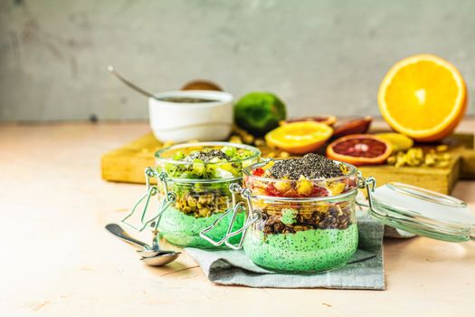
Query: Guess how far the gray linen napkin is from the lens. Answer in meters.
Result: 0.8 m
Query: Which of the two, the glass jar at pixel [194, 193] or the surface at [471, 187], is further from the camera?
Result: the surface at [471, 187]
Query: how far between the orange slice on board at pixel [422, 97] and the gray linen napkin at pixel [338, 278]
Answer in meters.
Result: 0.4 m
Query: Tell me whether the glass lid is closer to the camera than the white ceramic bowl. (yes/no)
Result: yes
Query: Who's farther from the camera here, the surface at [100, 22] or the orange slice on board at pixel [422, 97]?
Result: the surface at [100, 22]
